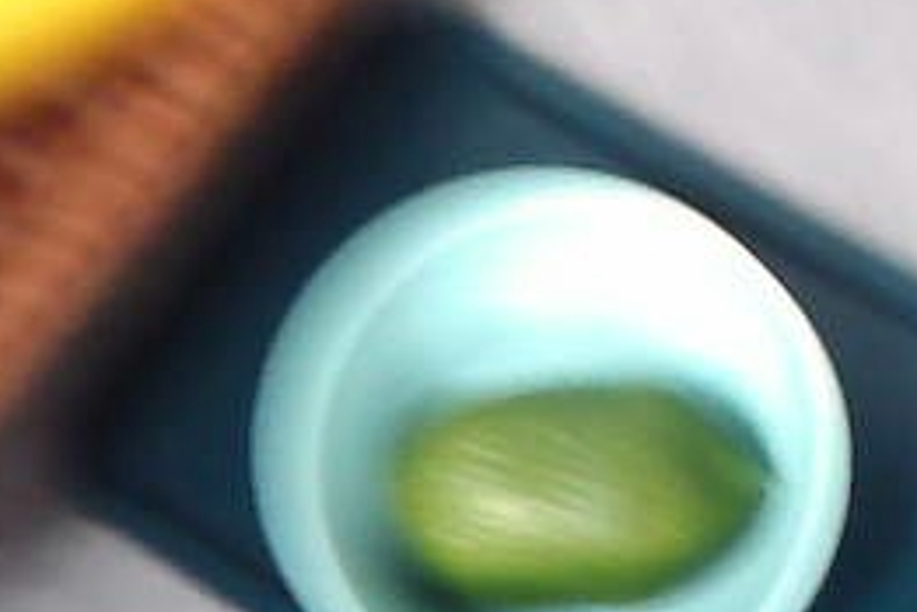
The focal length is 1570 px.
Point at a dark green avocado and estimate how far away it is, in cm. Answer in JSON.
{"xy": [582, 491], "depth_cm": 33.8}
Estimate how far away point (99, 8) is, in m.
0.376
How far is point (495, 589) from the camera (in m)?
0.345
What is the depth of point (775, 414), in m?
0.349
